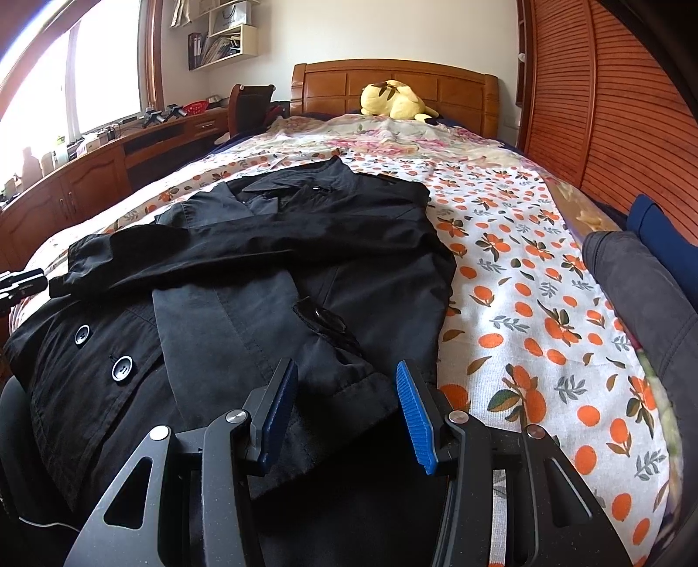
Estimate depth: the spot at pixel (276, 343). No need to be exact.
Answer:
Its depth is about 0.16 m.
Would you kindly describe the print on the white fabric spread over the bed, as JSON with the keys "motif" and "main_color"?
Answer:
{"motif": "fruit and leaves", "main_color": "orange"}
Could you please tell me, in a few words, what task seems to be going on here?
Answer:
Folding a garment on a bed
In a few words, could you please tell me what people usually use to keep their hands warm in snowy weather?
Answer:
Gloves or mittens
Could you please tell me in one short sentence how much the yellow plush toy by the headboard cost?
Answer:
I can't tell what the plush toy cost from the photo.
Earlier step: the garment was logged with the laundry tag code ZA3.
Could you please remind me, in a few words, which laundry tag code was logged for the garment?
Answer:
Tag code ZA3
